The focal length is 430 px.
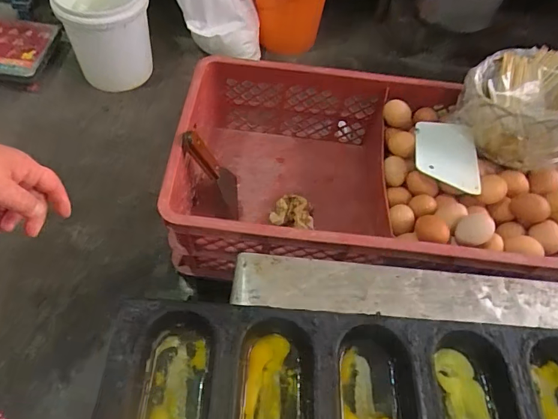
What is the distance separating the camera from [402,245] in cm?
57.1

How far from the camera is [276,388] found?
44.9cm

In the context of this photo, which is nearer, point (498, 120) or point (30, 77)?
point (498, 120)

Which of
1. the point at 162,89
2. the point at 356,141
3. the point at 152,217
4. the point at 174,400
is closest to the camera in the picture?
the point at 174,400

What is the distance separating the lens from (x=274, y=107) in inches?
32.01

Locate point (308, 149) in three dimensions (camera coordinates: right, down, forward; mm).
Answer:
(59, -120, 858)

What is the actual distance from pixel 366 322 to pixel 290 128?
0.500 metres

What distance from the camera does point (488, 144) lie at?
676 millimetres

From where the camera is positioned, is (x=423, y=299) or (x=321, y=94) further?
(x=321, y=94)

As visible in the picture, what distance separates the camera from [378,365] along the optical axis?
464 mm

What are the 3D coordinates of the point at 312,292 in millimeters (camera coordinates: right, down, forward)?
(38, 95, 514)

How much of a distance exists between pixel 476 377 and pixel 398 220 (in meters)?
0.238

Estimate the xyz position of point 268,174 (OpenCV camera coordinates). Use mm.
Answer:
(-20, -67, 819)

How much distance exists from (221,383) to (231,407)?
2.3 cm

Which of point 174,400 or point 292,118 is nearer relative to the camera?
point 174,400

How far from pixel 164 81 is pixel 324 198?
944mm

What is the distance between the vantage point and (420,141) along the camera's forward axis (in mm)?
702

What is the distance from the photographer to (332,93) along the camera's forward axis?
30.26 inches

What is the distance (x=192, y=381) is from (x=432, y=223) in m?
0.385

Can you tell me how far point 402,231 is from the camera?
0.652 meters

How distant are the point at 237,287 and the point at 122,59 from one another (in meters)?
1.250

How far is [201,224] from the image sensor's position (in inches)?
22.05

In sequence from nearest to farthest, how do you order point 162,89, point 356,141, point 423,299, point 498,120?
point 423,299 < point 498,120 < point 356,141 < point 162,89
